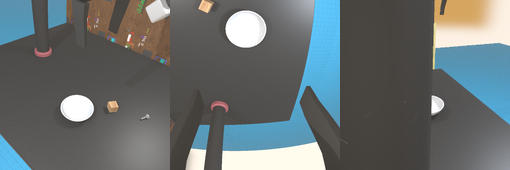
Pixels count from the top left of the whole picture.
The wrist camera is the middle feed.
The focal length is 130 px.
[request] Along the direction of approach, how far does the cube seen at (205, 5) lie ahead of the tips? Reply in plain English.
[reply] The fingertips would come level with the cube seen at (205, 5) after a forward move of 11.1 in.
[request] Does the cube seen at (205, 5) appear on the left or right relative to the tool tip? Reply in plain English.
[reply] Horizontally, the cube seen at (205, 5) is offset from the gripper to the left.
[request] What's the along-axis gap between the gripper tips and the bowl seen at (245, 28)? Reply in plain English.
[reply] The fingertips would come level with the bowl seen at (245, 28) after a forward move of 12.2 in.
